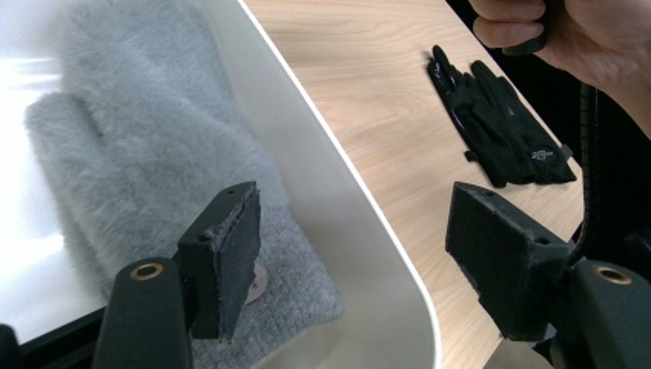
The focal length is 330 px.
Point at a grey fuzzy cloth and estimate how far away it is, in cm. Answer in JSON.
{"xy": [145, 143], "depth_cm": 15.3}
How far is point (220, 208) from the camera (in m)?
0.08
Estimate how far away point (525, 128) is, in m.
0.49
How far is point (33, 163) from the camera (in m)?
0.19
